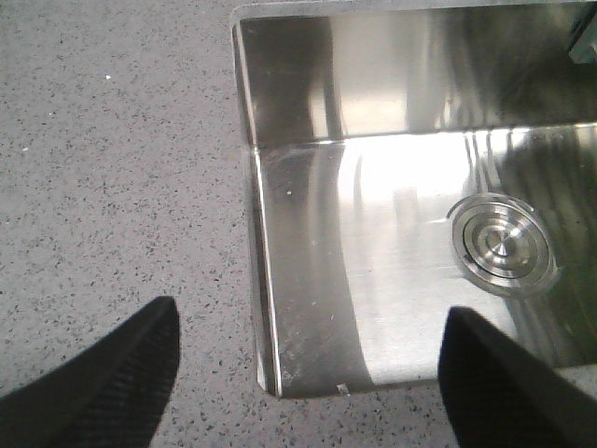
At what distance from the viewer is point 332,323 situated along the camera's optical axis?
1.478ft

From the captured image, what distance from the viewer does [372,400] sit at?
25.5 centimetres

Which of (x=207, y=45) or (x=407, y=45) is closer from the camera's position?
(x=207, y=45)

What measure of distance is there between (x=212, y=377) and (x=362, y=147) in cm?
39.2

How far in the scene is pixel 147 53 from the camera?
381 mm

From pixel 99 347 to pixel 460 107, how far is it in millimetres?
569

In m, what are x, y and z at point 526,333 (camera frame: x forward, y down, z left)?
(0.487, 0.137, -0.254)

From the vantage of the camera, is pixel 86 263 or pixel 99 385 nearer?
pixel 99 385

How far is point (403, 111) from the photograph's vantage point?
1.870 feet

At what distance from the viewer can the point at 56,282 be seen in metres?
0.282

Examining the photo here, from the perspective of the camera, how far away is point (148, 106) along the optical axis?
0.353 m

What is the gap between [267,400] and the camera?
252mm

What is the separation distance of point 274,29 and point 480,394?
0.379 m

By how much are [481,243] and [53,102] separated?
18.09 inches

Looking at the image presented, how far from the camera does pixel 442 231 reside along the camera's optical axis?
53.6cm

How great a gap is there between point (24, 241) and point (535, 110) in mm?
584

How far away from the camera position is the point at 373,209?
536 mm

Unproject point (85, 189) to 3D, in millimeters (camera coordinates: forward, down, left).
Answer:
(315, -9, 135)

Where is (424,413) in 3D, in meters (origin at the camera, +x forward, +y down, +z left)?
(0.252, 0.115, -0.076)

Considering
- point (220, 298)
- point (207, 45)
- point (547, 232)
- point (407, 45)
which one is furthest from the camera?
point (547, 232)

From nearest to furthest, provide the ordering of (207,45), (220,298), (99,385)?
(99,385) → (220,298) → (207,45)

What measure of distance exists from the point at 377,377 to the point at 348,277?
0.323ft

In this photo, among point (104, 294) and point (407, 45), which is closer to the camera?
point (104, 294)
